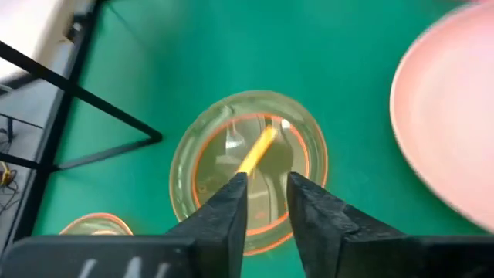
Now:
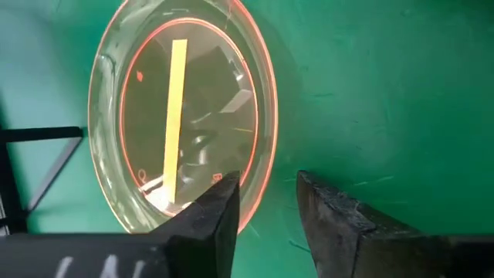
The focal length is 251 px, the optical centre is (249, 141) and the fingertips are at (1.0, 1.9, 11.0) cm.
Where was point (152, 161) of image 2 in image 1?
[215, 183]
